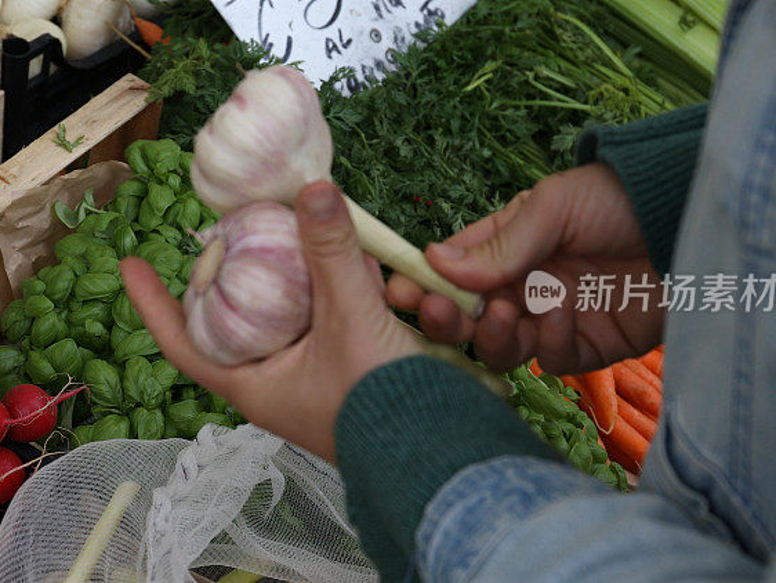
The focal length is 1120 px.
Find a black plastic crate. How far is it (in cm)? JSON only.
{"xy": [54, 84], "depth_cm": 107.9}
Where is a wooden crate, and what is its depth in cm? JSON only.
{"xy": [18, 177], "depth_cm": 94.1}
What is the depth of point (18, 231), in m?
0.933
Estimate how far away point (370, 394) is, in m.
0.565
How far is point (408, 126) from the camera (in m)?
1.022
